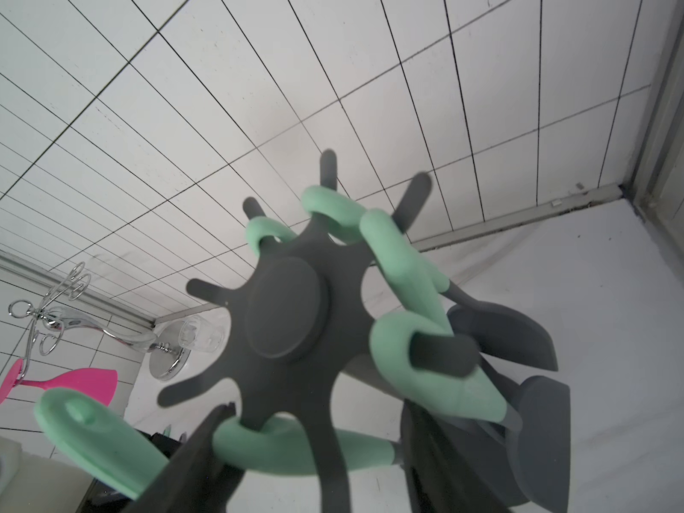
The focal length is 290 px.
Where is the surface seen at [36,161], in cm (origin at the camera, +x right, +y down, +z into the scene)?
(-49.9, -14.4, 42.1)

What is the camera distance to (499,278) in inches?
18.07

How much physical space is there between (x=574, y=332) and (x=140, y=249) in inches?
30.92

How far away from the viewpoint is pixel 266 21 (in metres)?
0.289

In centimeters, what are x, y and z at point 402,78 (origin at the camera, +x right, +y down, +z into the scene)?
(6.7, -19.2, 33.8)

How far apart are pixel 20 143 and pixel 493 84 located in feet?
2.186

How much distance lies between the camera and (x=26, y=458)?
13.5 cm

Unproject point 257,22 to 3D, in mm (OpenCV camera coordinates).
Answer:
(-89, -226, 290)

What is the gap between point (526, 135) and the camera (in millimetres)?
399

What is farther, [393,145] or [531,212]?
[531,212]

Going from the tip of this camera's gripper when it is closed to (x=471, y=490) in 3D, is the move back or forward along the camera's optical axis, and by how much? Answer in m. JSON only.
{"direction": "back", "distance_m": 0.031}

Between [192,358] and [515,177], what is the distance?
77.2cm

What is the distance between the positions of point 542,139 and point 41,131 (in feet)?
2.298

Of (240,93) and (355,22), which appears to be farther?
(240,93)

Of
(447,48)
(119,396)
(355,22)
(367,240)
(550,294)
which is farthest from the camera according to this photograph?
(119,396)

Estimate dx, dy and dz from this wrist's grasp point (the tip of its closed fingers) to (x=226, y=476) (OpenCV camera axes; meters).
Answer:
(-0.026, 0.010, -0.013)

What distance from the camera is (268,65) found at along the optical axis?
1.056 feet

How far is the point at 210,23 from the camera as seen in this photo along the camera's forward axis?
0.946 feet

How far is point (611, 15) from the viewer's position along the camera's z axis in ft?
0.983

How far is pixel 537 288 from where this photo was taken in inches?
16.92

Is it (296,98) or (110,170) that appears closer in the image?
(296,98)

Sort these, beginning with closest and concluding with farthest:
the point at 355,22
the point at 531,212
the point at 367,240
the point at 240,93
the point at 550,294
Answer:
the point at 367,240, the point at 355,22, the point at 240,93, the point at 550,294, the point at 531,212

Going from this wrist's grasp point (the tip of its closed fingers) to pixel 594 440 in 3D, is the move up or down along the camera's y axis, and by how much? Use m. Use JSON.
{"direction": "down", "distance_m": 0.134}

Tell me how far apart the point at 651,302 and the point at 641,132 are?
0.196 metres

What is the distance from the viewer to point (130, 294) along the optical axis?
0.776m

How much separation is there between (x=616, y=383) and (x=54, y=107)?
2.498ft

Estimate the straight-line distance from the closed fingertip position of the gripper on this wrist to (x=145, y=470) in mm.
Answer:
79
